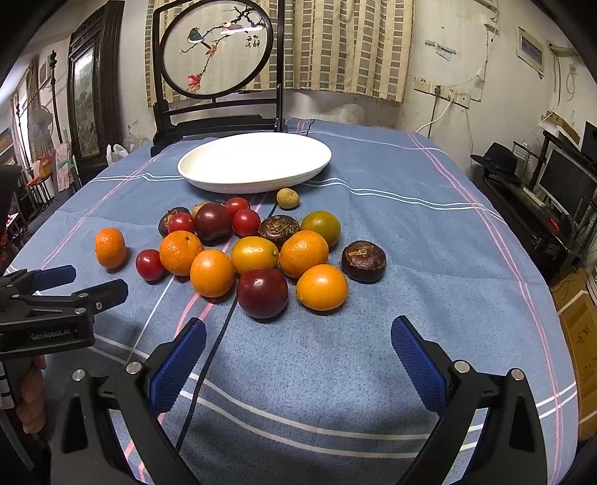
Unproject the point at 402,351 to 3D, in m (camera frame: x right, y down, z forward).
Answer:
(0.050, 0.048, 0.098)

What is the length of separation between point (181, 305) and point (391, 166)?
42.7 centimetres

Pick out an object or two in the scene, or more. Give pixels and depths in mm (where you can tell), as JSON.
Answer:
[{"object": "small red tomatoes", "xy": [246, 222], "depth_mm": 229}, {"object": "white oval dish", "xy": [209, 179]}, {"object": "small tan fruit", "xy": [287, 198], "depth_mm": 273}, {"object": "dark red plum", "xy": [262, 293], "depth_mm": 155}, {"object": "orange citrus", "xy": [322, 287], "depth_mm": 162}]

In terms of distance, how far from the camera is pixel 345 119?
104.8 centimetres

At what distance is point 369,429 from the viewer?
0.109 meters

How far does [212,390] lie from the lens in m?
0.125

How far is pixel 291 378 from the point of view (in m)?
0.137

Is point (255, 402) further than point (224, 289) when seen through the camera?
No

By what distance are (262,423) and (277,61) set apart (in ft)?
1.991

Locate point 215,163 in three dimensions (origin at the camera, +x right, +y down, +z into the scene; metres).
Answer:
(-0.156, -0.168, 0.384)

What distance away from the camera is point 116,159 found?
36.57 inches

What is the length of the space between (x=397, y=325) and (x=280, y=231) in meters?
0.146

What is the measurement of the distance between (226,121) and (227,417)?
604 millimetres

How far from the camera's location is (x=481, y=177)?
1.015 m

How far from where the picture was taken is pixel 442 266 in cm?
21.1

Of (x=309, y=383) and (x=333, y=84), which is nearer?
(x=309, y=383)

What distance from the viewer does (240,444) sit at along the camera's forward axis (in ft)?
0.325

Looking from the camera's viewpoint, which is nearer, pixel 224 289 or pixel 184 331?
pixel 184 331
